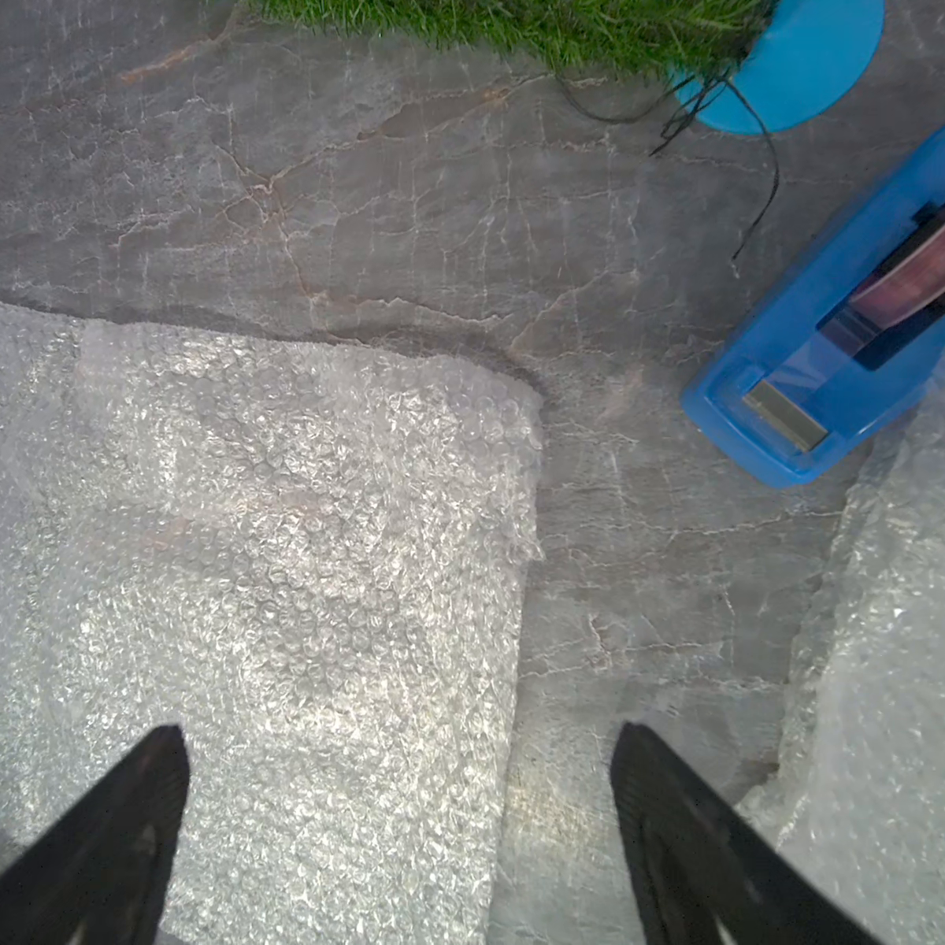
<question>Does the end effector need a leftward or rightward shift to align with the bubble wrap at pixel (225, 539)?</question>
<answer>Left.</answer>
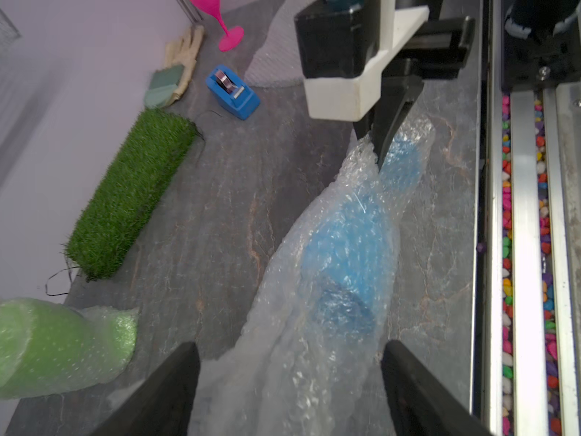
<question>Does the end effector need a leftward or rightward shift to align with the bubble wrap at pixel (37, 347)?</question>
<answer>Left.</answer>
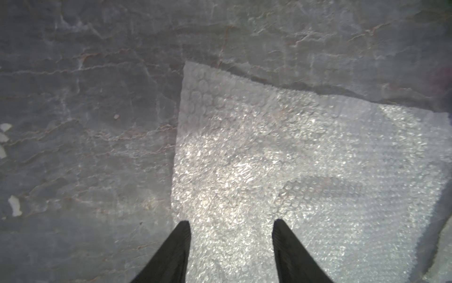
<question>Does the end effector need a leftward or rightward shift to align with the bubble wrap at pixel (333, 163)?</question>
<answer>Right.</answer>
